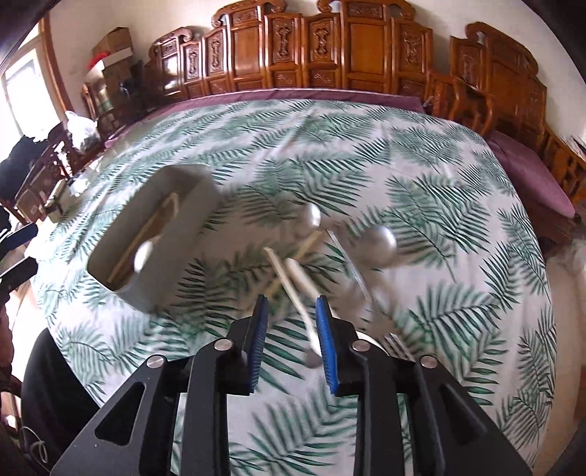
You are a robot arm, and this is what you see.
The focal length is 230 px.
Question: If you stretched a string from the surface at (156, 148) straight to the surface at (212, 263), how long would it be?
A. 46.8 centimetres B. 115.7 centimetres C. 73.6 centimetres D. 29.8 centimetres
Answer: A. 46.8 centimetres

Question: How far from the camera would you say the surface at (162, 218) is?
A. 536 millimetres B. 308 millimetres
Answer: B. 308 millimetres

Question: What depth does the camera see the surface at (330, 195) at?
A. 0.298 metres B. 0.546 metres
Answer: A. 0.298 metres

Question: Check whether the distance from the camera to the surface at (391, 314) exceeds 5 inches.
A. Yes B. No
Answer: A. Yes

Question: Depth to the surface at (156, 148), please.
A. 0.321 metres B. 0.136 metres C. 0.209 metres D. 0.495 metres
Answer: D. 0.495 metres

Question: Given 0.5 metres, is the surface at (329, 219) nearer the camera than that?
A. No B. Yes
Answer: B. Yes

